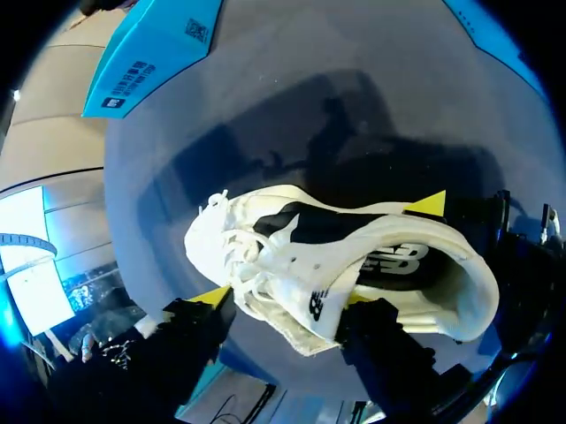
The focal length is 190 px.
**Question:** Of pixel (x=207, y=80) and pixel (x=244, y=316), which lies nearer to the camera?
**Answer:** pixel (x=207, y=80)

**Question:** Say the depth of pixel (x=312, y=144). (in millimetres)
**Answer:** 175

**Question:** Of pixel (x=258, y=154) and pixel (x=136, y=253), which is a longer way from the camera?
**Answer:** pixel (x=136, y=253)

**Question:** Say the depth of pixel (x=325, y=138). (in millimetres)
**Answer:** 168

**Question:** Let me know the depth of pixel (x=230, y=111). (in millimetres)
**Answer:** 201

